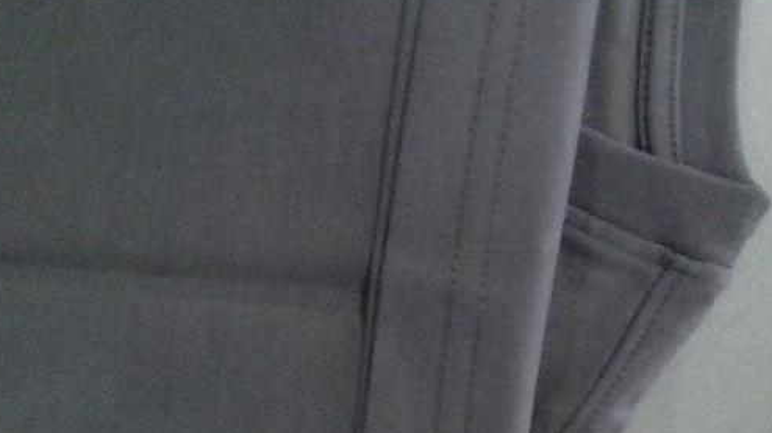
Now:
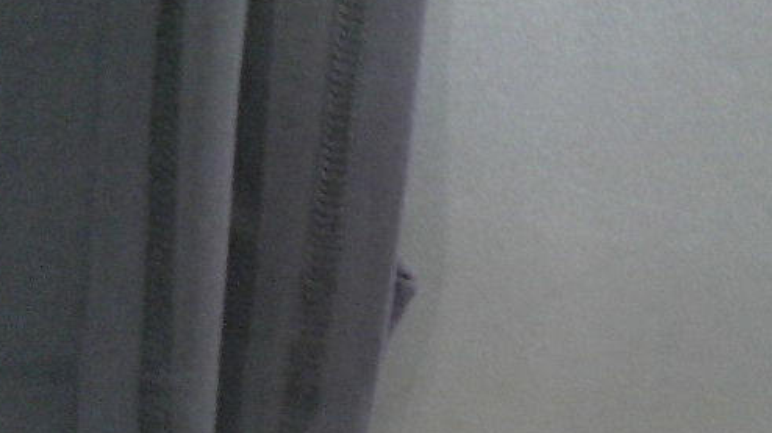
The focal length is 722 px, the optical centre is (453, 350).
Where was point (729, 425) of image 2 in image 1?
out of view
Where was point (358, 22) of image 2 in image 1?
out of view
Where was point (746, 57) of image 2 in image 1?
out of view
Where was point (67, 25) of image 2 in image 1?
out of view
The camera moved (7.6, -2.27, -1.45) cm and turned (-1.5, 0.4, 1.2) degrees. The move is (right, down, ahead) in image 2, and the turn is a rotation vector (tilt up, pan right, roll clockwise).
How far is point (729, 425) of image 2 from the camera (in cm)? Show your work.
Same point in image 1: out of view, so can't triangulate
Estimated depth: about 20.1 cm
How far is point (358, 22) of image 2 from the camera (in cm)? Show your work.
Same point in image 1: out of view, so can't triangulate
Estimated depth: about 17.2 cm
